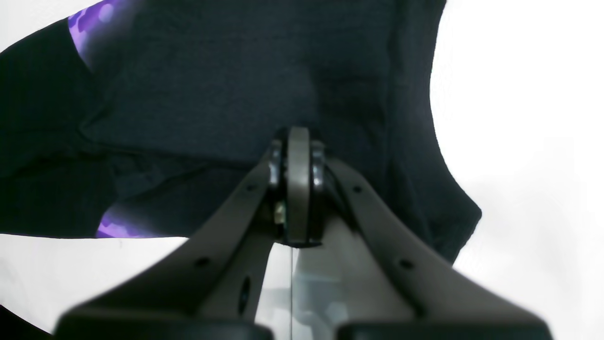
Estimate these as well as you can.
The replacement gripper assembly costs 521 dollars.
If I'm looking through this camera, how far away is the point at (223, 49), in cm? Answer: 15.4
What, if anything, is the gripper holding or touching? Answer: The gripper is at a black piece of fabric with purple patterned areas, but it is not clear whether it is gripping it.
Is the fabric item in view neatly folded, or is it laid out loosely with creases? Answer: Laid out loosely with creases
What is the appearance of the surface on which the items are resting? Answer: A plain white surface
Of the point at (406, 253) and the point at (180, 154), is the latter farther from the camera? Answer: yes
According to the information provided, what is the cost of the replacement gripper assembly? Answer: 521 dollars
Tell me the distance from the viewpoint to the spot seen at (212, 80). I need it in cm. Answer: 15.6
